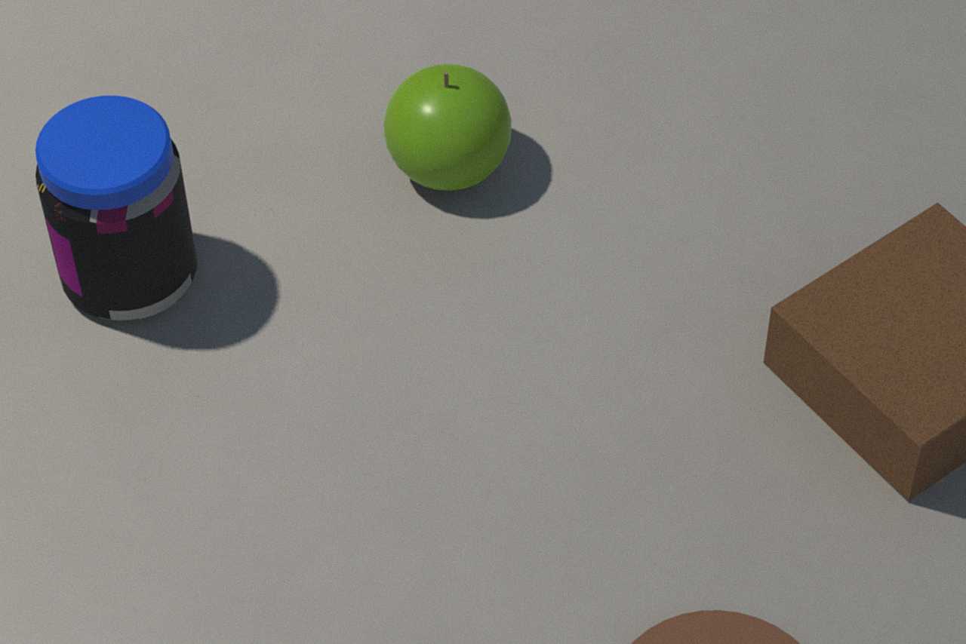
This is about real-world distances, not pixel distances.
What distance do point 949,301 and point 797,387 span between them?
0.086 metres

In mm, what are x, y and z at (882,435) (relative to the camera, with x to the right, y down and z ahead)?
(191, 54, 1102)

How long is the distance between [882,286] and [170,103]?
0.412 m

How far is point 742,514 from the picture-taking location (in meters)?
1.111

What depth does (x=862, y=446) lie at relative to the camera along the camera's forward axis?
3.685ft

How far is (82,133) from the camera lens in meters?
1.130

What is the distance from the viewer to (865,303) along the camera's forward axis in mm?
1130

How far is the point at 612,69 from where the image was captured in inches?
50.99

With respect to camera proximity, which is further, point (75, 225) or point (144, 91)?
point (144, 91)

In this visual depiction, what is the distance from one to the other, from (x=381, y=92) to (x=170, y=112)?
0.385ft

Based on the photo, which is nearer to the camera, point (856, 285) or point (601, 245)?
point (856, 285)

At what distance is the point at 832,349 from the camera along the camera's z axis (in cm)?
111.3

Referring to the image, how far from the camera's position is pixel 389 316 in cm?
118.8

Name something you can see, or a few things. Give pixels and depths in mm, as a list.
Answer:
- jar (115, 207): 1117 mm

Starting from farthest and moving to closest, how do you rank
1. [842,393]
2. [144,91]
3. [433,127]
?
[144,91], [433,127], [842,393]

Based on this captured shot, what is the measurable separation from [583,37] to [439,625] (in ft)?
1.287

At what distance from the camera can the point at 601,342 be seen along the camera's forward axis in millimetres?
1176

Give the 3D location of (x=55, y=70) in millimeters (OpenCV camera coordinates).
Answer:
(-241, -142, 1299)
